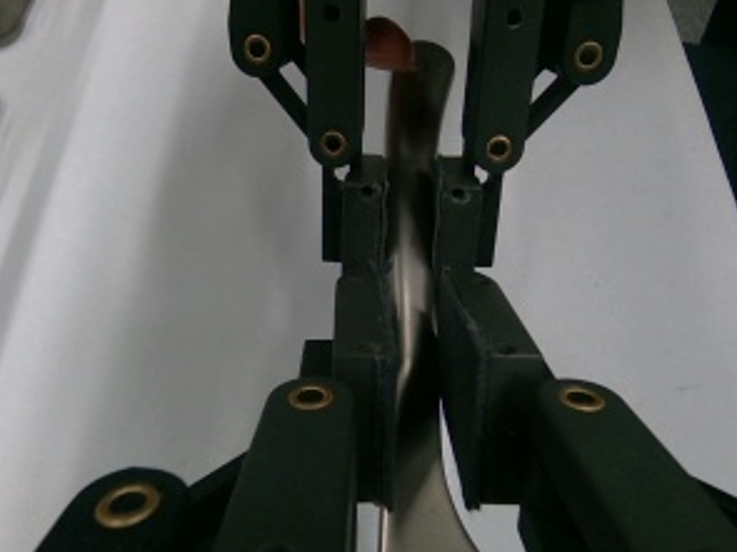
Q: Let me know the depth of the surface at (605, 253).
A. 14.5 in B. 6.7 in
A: B
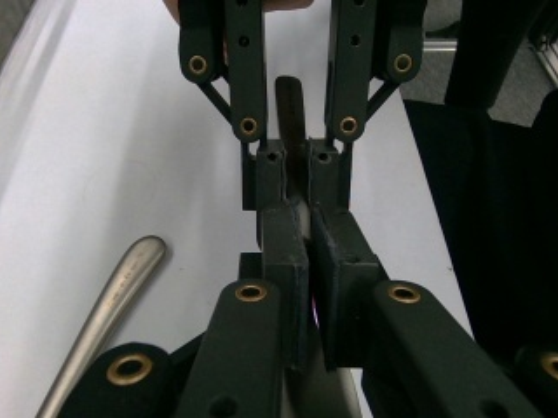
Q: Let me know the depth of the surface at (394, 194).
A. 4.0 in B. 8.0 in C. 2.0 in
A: B
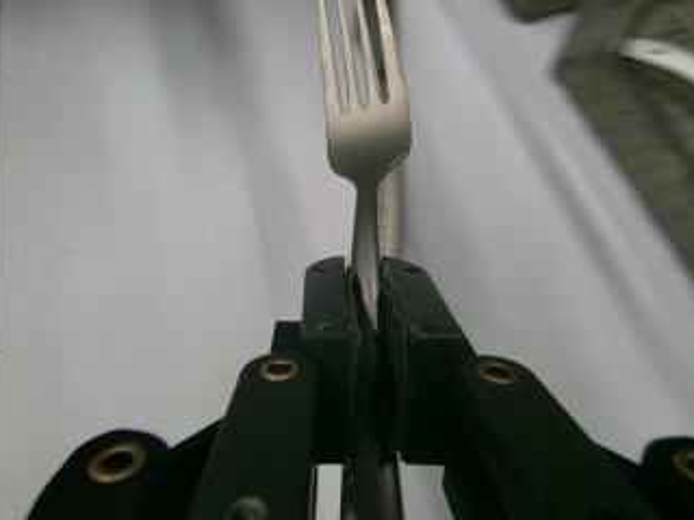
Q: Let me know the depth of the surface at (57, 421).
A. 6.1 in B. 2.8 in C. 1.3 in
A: A
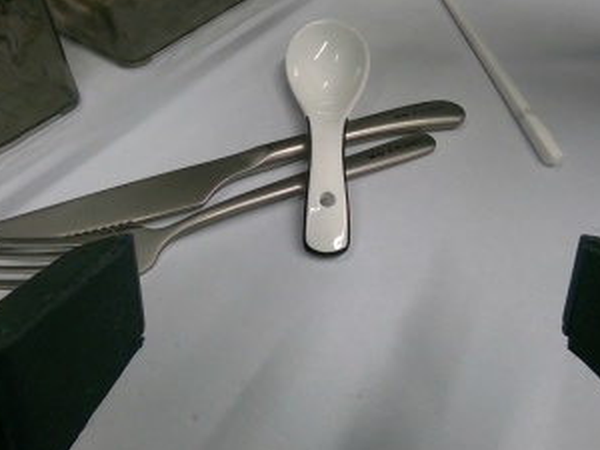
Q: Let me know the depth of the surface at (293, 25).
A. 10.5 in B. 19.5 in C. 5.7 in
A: A
